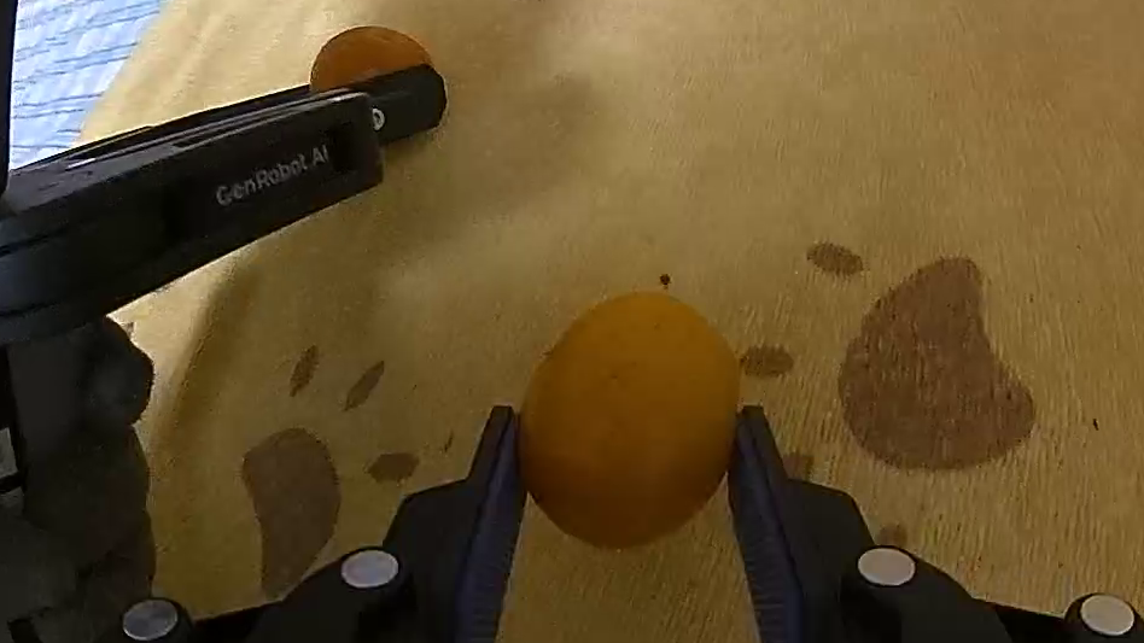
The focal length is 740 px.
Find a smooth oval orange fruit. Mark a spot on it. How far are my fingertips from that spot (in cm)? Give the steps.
Where the fingertips would meet: pixel (627, 450), depth: about 12.9 cm
Smooth oval orange fruit: pixel (631, 403), depth: about 10.9 cm
Forward = object depth - fingertip depth = 10.9 - 12.9 = -2.0 cm
Right of the fingertips: about 0.1 cm
Down from the fingertips: about -1.3 cm
Distance = sqrt(forward^2 + right^2 + down^2) = sqrt((-2.0)^2 + 0.1^2 + (-1.3)^2) = 2.4 cm
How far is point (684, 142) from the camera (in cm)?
18.0
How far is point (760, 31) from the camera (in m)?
0.19
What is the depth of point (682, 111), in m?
0.18
